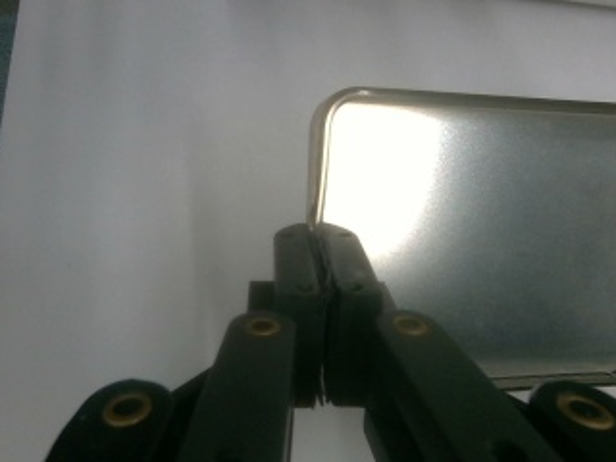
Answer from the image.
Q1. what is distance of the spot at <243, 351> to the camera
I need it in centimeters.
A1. 6.2 centimeters

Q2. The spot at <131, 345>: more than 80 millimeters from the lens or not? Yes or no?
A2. yes

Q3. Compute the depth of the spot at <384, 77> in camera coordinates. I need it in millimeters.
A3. 224 millimeters

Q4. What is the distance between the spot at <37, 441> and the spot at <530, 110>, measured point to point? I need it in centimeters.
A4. 17.2 centimeters

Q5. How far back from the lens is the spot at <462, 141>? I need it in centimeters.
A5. 10.0 centimeters

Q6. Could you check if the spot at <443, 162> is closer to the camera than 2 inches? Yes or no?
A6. no

